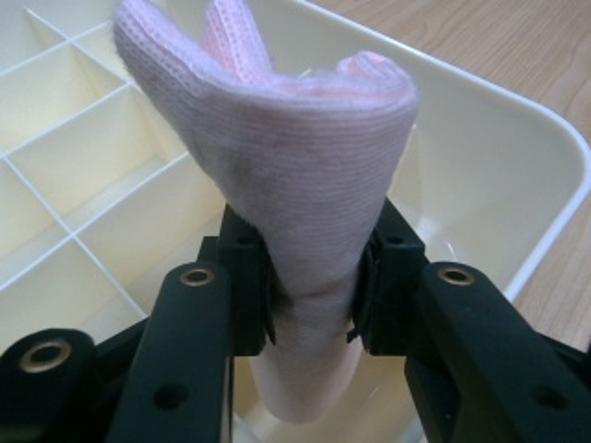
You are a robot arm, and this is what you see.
the pink knitted cloth at (289, 157) / the spot at pixel (383, 390) distance: 4.8 inches
the pink knitted cloth at (289, 157) distance to camera: 2.6 inches
Distance (the spot at pixel (473, 213), the spot at pixel (311, 41)): 4.0 inches
